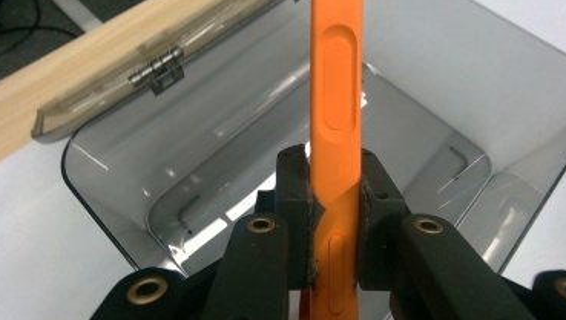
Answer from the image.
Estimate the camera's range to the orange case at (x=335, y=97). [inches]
3.2
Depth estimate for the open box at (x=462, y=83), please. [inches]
9.4
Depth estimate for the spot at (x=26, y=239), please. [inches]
9.0
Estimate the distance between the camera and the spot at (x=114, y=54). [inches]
12.6
